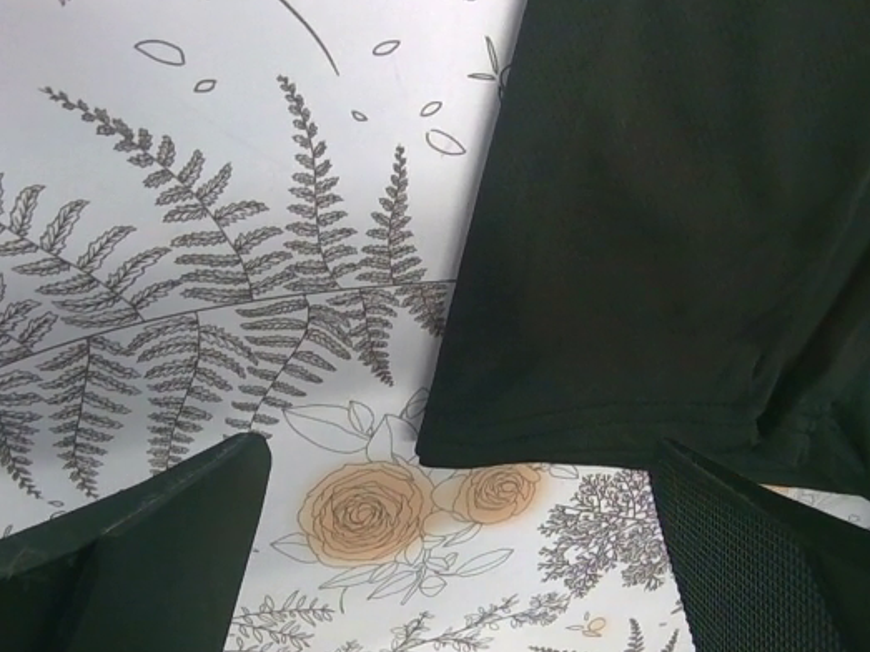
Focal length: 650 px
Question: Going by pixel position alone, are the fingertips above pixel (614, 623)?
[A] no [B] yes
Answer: [B] yes

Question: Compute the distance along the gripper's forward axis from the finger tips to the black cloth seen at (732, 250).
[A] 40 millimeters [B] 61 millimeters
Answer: [B] 61 millimeters

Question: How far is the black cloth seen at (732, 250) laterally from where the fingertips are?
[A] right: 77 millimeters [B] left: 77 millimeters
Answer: [A] right: 77 millimeters

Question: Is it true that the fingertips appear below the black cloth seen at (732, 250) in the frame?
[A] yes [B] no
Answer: [A] yes

